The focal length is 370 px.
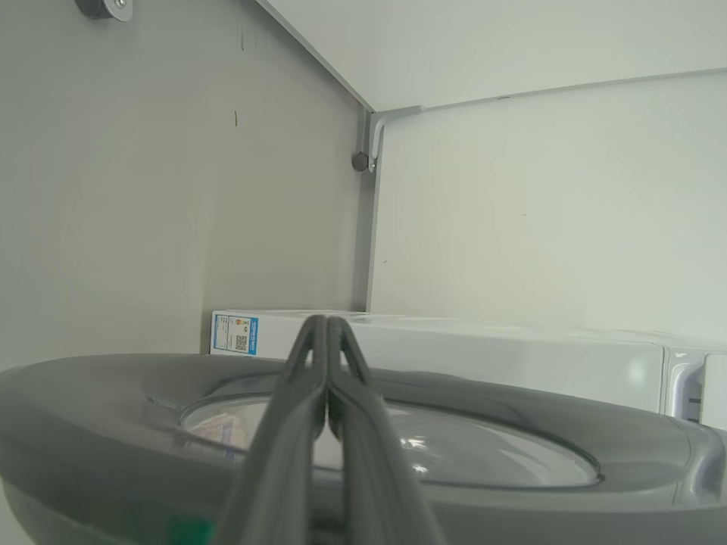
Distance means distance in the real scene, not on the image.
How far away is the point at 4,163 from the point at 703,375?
0.763 metres

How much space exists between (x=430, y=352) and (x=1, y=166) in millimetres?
517

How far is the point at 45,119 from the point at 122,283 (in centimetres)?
21.6

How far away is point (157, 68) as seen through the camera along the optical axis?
53.1 cm

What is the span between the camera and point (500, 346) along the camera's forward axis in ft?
1.390

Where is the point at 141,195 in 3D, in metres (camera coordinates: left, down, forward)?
(0.322, -0.113, 0.514)

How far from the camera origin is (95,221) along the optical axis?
44.9 cm

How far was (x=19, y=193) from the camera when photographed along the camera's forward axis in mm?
369

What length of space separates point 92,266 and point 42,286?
64 mm

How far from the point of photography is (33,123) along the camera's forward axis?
0.381 m

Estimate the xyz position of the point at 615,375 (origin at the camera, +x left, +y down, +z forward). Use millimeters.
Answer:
(-267, 109, 399)

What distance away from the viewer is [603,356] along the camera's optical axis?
0.402 meters

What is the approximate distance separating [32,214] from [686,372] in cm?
72.6

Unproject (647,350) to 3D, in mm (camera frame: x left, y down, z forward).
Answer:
(-297, 82, 394)

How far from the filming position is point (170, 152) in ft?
1.834

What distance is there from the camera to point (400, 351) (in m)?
0.453

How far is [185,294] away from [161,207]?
145 mm

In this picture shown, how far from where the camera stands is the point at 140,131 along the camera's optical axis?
510mm
